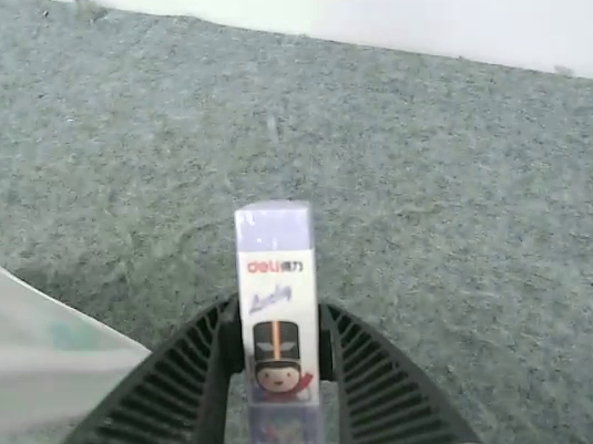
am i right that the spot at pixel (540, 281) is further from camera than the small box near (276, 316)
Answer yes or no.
yes
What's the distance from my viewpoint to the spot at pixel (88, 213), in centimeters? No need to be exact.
about 34 cm
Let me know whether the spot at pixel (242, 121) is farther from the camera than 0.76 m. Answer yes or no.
no
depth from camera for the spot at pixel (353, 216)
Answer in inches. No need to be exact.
about 13 in
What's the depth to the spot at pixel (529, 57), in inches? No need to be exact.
about 17 in
